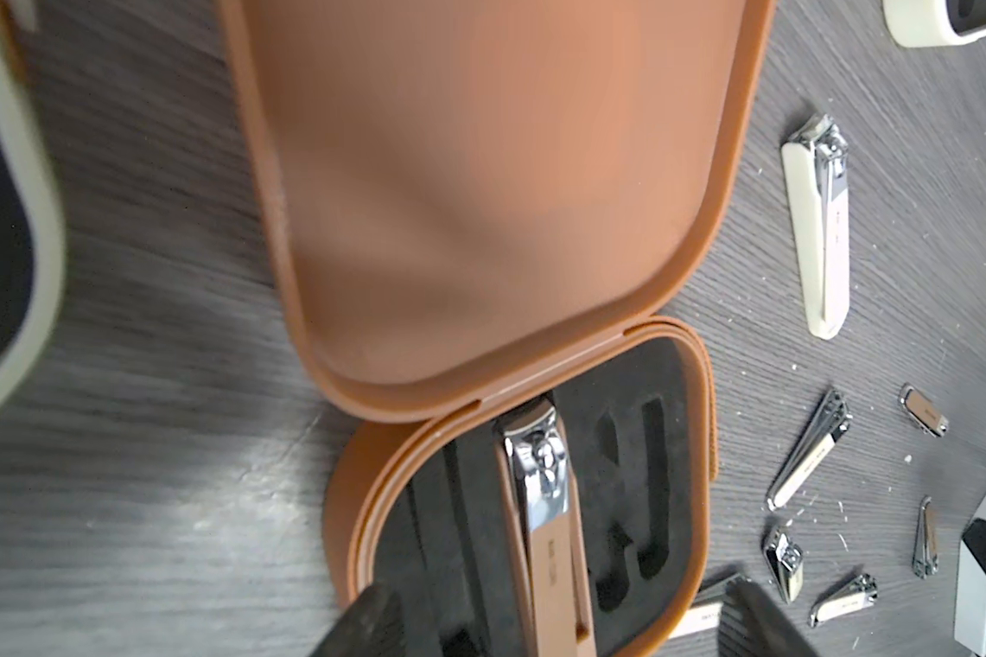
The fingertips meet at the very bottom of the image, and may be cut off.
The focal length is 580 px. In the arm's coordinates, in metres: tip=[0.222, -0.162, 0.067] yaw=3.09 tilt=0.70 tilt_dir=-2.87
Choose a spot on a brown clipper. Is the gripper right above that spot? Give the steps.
Brown clipper: pixel (537, 501)
Where the gripper would land: (439, 510)
Error right in the image ≈ 0.022 m
Error up in the image ≈ -0.005 m
Image right, in the arm's axes = (cos(yaw), sin(yaw)) = (cos(3.09), sin(3.09)) = (-0.999, 0.052)
Image up, in the arm's axes = (-sin(yaw), cos(yaw)) = (-0.052, -0.999)
Move = error right · image right + error up · image up = 0.022 · (-0.999, 0.052) + (-0.005) · (-0.052, -0.999) = (-0.022, 0.006) m
Goal = tip + move = (0.222, -0.162) + (-0.022, 0.006) = (0.200, -0.156) m
Length of the move = √((-0.022)² + 0.006²) = 0.023 m
Lined up (within 0.02 m)? 0.023 ≥ 0.02, so no
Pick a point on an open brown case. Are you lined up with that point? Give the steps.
Open brown case: pixel (498, 105)
Where the gripper would land: (439, 510)
Error right in the image ≈ 0.007 m
Error up in the image ≈ 0.076 m
Image right, in the arm's axes = (cos(yaw), sin(yaw)) = (cos(3.09), sin(3.09)) = (-0.999, 0.052)
Image up, in the arm's axes = (-sin(yaw), cos(yaw)) = (-0.052, -0.999)
Move = error right · image right + error up · image up = 0.007 · (-0.999, 0.052) + 0.076 · (-0.052, -0.999) = (-0.011, -0.076) m
Goal = tip + move = (0.222, -0.162) + (-0.011, -0.076) = (0.211, -0.238) m
Length of the move = √((-0.011)² + (-0.076)²) = 0.077 m
Lined up (within 0.02 m)? 0.077 ≥ 0.02, so no
